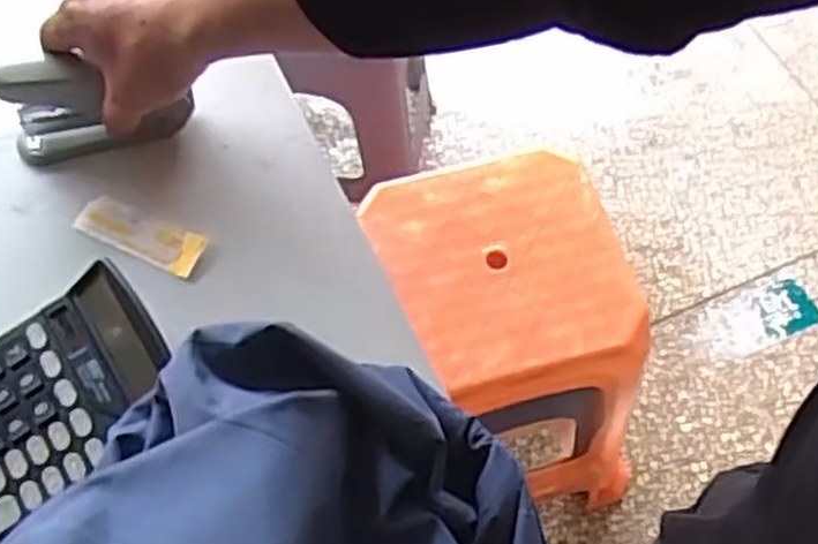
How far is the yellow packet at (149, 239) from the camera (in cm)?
56.4
